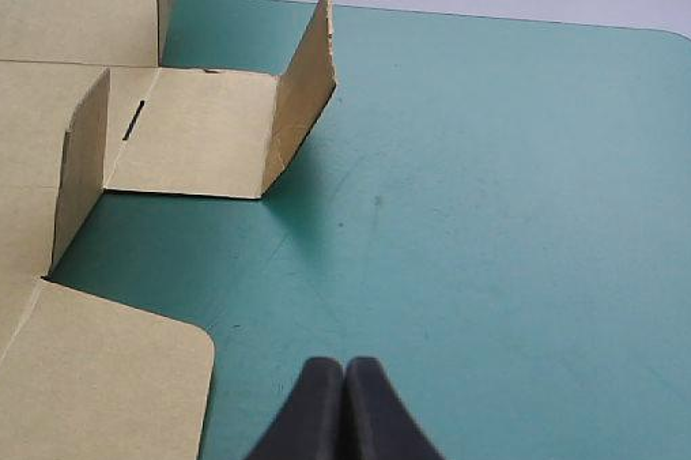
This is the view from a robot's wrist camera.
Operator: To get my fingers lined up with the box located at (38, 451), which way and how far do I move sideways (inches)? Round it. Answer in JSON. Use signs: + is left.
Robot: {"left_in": 5}
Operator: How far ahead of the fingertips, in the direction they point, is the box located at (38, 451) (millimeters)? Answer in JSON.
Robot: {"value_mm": 137}
